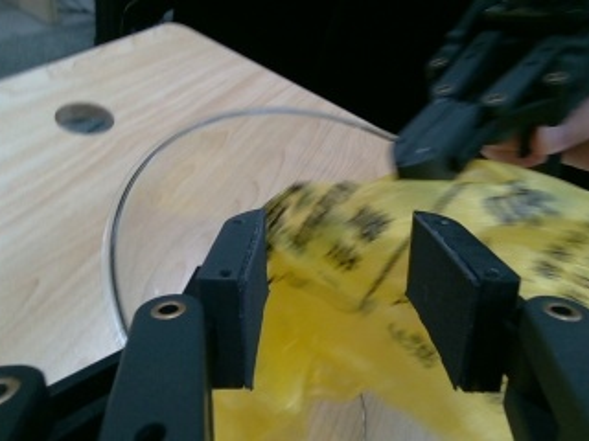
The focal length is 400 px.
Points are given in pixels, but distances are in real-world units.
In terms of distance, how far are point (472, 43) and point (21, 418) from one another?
203 mm

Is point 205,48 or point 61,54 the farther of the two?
point 61,54

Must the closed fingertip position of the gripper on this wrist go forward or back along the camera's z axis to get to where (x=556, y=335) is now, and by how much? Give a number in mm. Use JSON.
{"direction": "back", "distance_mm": 52}

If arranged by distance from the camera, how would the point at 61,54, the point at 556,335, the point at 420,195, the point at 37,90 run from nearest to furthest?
the point at 556,335
the point at 420,195
the point at 37,90
the point at 61,54

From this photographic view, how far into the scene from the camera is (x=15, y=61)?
4.614 feet

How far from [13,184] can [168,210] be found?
0.111 meters

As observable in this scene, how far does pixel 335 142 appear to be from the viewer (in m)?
0.470

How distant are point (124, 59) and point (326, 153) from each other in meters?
0.253

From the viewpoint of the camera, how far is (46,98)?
0.372 m

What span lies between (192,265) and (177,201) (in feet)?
0.217

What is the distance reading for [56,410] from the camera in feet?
0.205

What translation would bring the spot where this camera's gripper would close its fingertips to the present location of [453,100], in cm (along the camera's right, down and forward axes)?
(5.3, -5.6, 4.9)

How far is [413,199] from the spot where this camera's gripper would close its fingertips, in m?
0.047

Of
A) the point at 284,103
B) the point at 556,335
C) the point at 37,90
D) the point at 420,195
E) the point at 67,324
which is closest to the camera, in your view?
the point at 556,335

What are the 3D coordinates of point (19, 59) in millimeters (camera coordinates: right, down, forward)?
(-978, -574, 1423)

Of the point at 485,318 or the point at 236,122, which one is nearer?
the point at 485,318

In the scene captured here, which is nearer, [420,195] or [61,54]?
[420,195]

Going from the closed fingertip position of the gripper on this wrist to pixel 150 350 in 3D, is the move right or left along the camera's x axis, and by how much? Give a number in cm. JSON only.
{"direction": "left", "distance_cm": 3.5}

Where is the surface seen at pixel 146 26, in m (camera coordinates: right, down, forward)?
(-0.544, -0.716, 1.467)

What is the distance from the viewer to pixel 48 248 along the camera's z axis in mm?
271

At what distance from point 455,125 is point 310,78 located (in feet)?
3.984

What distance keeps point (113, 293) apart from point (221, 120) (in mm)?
231

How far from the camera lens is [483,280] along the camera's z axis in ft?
0.228

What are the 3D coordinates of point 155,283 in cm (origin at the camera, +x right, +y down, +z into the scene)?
(-9.6, 4.4, 27.7)

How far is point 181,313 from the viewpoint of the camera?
70 millimetres

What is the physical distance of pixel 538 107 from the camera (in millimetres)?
156

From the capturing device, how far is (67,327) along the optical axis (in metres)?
0.241
